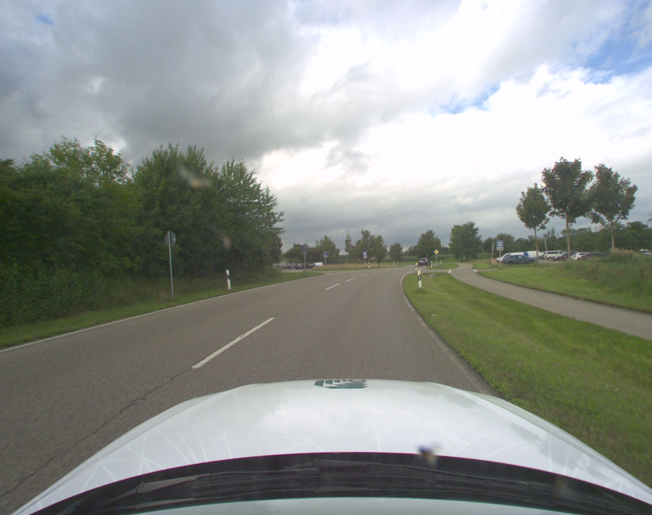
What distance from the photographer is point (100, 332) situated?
6.89 m

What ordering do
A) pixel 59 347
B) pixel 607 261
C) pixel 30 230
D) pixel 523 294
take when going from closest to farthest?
pixel 59 347 < pixel 30 230 < pixel 523 294 < pixel 607 261

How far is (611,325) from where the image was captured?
705 centimetres

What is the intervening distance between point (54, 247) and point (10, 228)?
4.51ft

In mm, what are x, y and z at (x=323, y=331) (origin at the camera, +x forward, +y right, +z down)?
(6835, -50, 1557)

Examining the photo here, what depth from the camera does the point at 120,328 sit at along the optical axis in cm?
744

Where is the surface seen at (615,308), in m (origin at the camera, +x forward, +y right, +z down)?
(9.41, 8.79, 1.52)

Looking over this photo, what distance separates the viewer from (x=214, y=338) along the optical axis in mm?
6150

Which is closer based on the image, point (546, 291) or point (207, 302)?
point (207, 302)

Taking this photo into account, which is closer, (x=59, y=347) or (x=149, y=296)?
(x=59, y=347)

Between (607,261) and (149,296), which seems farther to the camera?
(607,261)

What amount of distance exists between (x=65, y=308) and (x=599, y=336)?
538 inches

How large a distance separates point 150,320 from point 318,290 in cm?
838

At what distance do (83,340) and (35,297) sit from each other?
15.3ft

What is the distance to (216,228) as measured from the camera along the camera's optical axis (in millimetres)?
19835

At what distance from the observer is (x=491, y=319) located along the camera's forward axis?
8.26 m

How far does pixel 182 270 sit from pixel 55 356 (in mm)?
13084

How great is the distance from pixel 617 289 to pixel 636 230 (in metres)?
40.4

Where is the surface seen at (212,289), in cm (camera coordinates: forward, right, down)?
(1770, -617, 173)

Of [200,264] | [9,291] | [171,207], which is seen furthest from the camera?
[200,264]

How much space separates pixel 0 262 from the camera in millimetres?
9742

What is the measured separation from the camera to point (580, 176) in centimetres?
1938

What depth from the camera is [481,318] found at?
26.6ft
